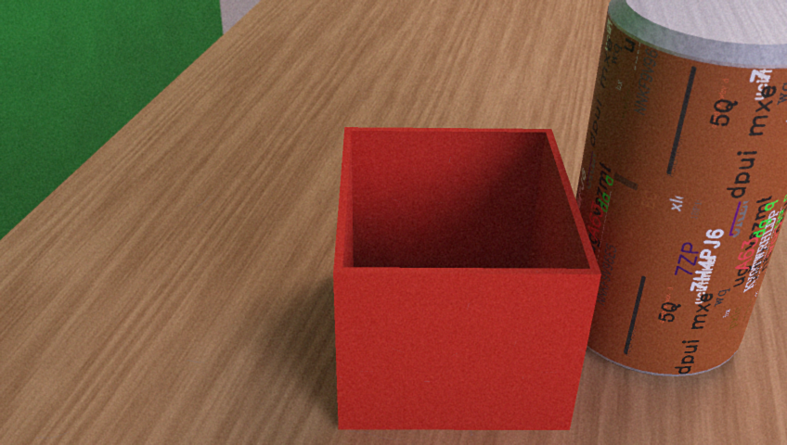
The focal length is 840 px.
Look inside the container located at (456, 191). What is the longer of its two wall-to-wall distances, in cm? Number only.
7.8
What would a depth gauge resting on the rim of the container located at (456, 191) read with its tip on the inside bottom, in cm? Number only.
6.2
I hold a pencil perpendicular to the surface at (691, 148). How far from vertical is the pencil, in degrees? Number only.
90
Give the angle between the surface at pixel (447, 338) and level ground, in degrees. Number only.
90
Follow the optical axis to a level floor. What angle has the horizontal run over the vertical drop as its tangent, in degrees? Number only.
55
